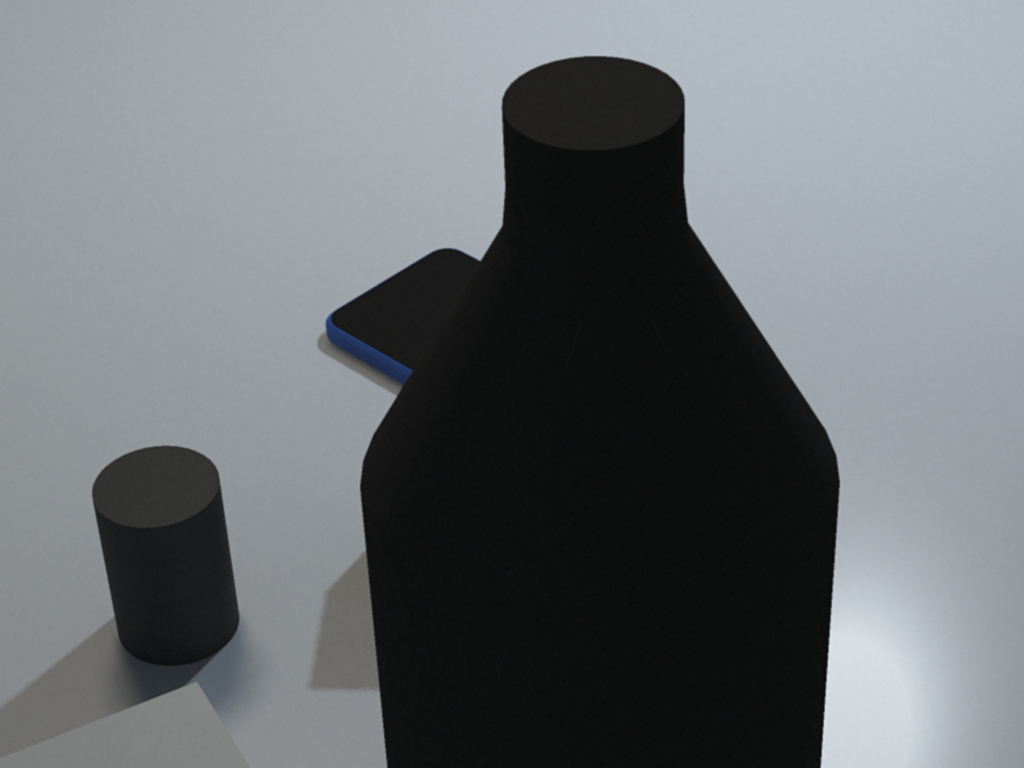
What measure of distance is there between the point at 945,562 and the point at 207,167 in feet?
1.198

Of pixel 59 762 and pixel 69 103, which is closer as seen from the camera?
pixel 59 762

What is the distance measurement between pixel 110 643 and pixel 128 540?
0.054 m

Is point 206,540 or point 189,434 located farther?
point 189,434

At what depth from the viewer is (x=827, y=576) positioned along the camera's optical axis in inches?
16.65

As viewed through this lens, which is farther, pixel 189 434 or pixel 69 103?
pixel 69 103

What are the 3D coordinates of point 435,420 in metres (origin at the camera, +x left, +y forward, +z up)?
(0.013, 0.404, -0.006)

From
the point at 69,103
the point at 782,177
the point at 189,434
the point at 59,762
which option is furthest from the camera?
the point at 69,103

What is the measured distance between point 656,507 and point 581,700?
1.50 inches

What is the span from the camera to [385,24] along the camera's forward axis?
1.045 metres

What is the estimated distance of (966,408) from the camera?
0.812 meters

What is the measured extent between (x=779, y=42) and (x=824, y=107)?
0.189ft

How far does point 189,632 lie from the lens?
717 millimetres

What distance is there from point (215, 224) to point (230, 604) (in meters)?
0.236

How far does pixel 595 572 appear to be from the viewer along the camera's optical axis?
0.392 m

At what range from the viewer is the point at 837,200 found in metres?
0.918

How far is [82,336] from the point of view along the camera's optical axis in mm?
864

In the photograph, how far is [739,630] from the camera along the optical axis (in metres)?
0.401

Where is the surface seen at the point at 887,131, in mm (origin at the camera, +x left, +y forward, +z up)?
(-155, 958, 104)

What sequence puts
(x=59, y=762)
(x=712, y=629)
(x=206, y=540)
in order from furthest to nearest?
1. (x=206, y=540)
2. (x=59, y=762)
3. (x=712, y=629)

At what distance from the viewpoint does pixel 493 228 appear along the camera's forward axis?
0.911m

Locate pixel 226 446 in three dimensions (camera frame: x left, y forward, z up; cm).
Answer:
(9.9, 80.9, -2.2)

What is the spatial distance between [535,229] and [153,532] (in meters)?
0.334
